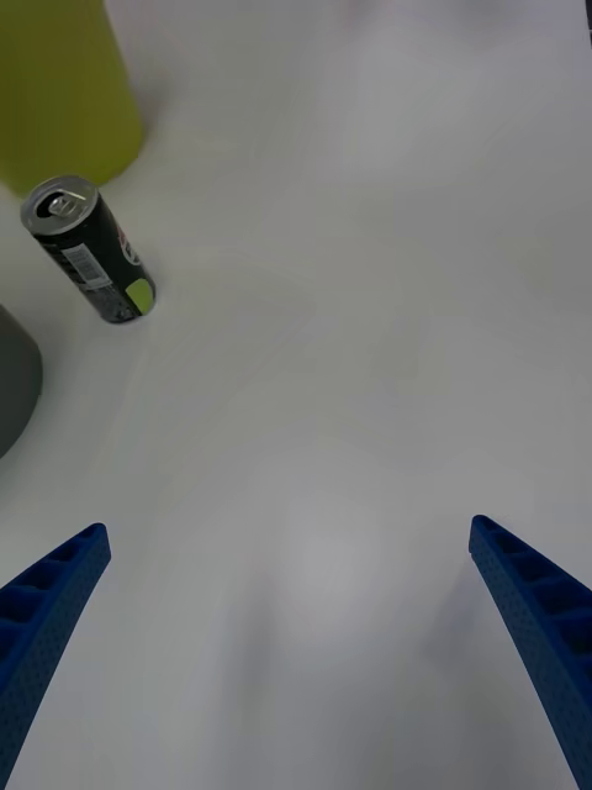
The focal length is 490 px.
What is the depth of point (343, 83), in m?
0.480
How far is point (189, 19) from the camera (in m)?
0.573
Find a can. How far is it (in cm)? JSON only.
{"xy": [90, 249], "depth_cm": 31.7}
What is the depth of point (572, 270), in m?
0.353
